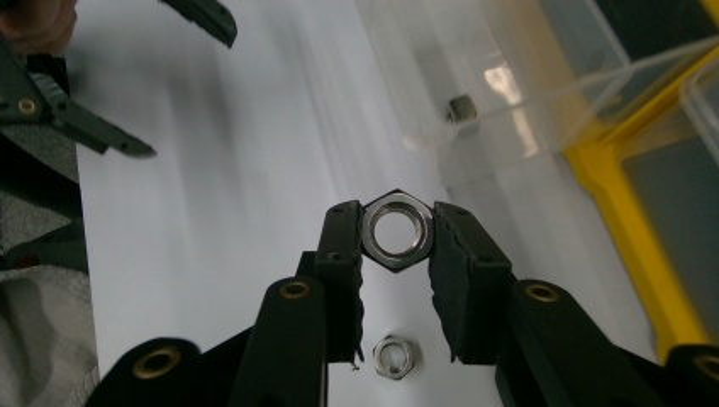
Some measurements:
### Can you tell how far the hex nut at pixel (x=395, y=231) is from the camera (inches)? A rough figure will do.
Roughly 9 inches.

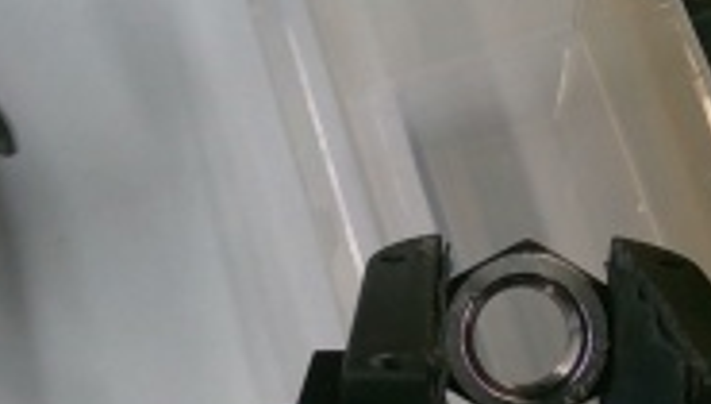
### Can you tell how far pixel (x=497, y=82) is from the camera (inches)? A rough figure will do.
Roughly 10 inches.

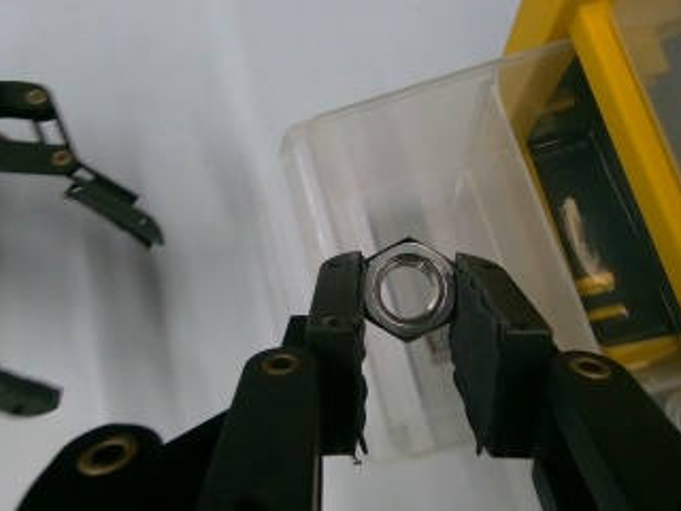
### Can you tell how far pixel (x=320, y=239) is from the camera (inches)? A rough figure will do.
Roughly 6 inches.

